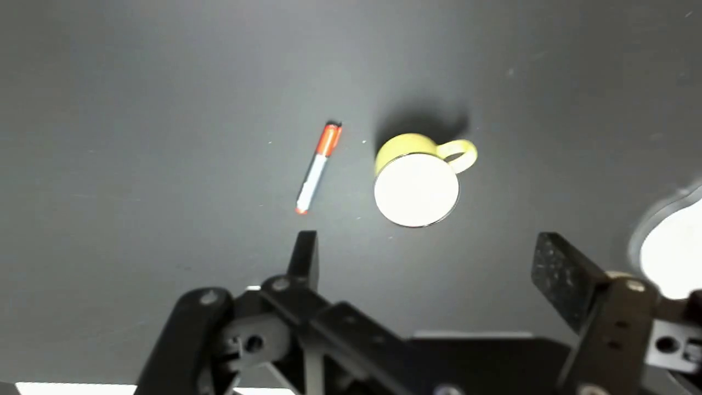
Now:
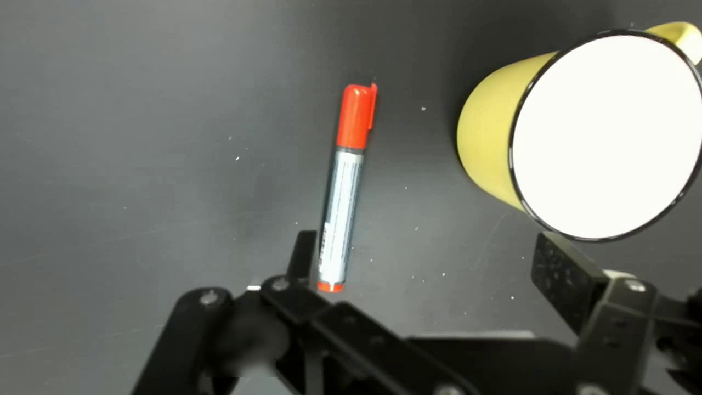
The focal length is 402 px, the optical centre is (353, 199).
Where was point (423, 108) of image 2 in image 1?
[364, 141]
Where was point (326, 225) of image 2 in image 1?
[304, 183]
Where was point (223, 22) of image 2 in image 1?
[275, 83]
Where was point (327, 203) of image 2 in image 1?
[307, 176]
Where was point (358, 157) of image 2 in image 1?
[326, 158]
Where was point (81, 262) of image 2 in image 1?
[189, 172]
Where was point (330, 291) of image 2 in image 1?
[300, 213]
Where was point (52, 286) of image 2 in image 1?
[174, 179]
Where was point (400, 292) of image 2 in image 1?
[334, 222]
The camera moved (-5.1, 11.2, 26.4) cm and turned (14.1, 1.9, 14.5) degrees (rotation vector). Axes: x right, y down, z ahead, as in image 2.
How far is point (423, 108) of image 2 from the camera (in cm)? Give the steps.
Same point in image 1: (364, 141)
Lens distortion: small
Without the rotation = (364, 141) rotated by (-14.1, -1.9, -14.5) degrees = (348, 240)
Parallax in y = 240 - 108 = 132 px
Pixels from centre = 240 - 199 = 41 px
Depth = (focal length * move down - pixels from centre * move ahead) / parallax = (402 * 11.2 - 41 * 26.4) / 132 = (4502.4 - 1082.4) / 132 = 3420 / 132 = 25.9 cm
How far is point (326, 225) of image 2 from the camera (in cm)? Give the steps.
Same point in image 1: (304, 183)
Lens distortion: small
Without the rotation = (304, 183) rotated by (-14.1, -1.9, -14.5) degrees = (299, 297)
Parallax in y = 297 - 225 = 72 px
Pixels from centre = 297 - 199 = 98 px
Depth = (focal length * move down - pixels from centre * move ahead) / parallax = (402 * 11.2 - 98 * 26.4) / 72 = (4502.4 - 2587.2) / 72 = 1915.2 / 72 = 26.6 cm
